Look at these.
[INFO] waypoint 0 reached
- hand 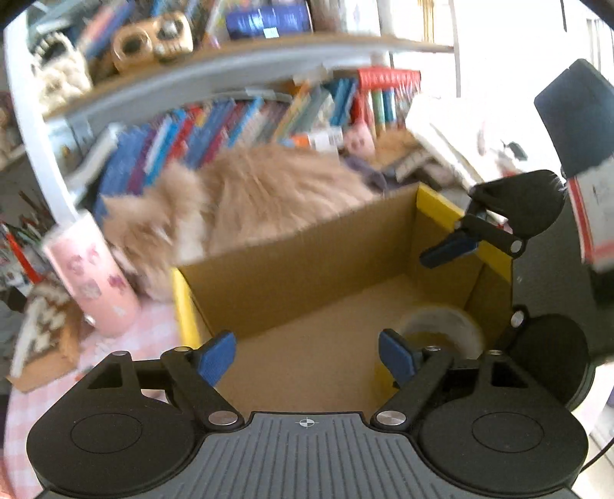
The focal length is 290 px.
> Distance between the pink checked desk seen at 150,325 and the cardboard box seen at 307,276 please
0.239m.
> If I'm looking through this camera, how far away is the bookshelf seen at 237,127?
0.508m.
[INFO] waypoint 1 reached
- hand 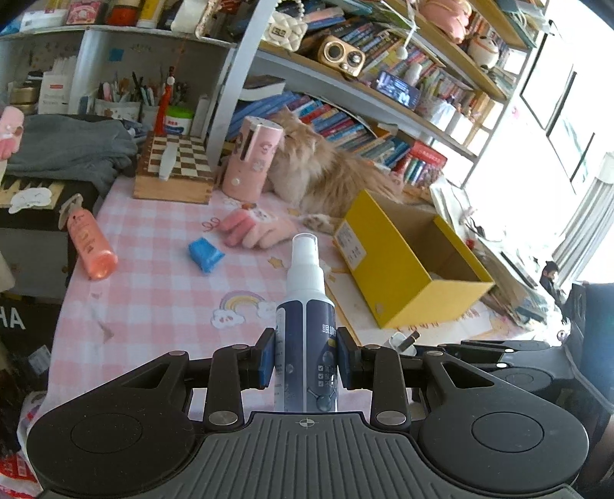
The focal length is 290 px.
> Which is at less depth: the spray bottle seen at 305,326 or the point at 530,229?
The spray bottle seen at 305,326.
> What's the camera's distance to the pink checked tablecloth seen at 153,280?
0.317m.
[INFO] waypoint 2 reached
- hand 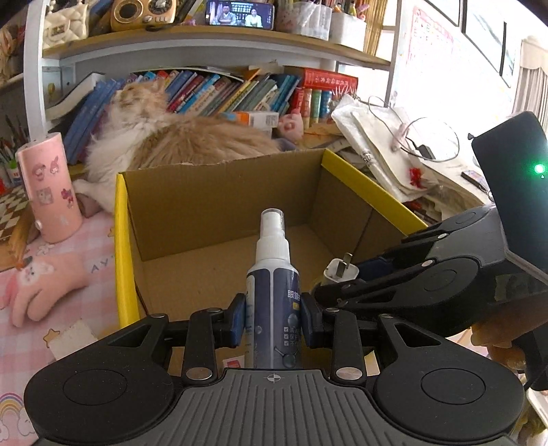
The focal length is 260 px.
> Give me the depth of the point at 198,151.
0.343m.
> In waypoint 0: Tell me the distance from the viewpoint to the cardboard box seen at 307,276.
0.260m.
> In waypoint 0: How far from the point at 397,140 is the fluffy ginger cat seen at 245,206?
0.414m.
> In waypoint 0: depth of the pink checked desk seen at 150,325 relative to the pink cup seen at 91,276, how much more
0.058m.
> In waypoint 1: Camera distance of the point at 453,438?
0.049m.
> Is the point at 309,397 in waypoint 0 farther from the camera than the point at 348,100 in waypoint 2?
No.
